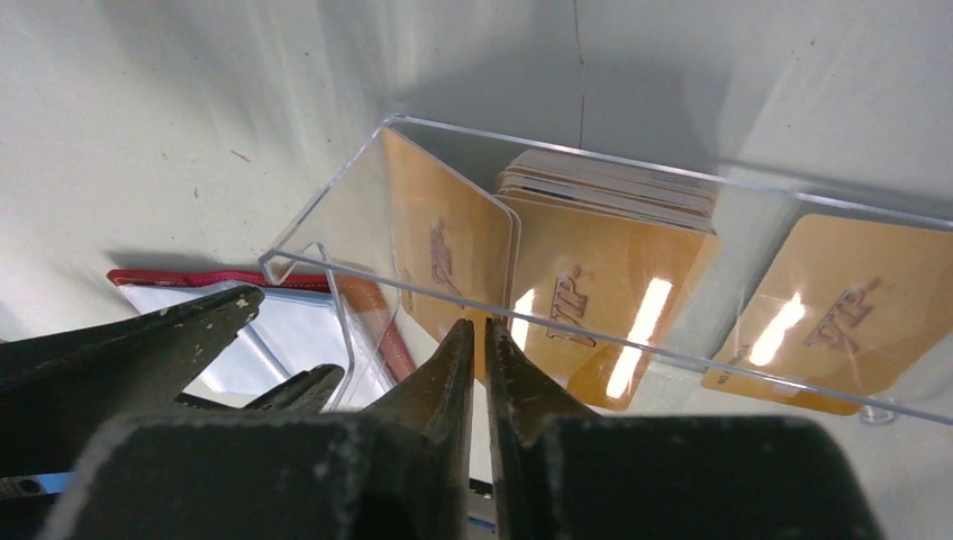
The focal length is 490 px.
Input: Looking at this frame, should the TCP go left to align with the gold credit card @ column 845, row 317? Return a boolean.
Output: false
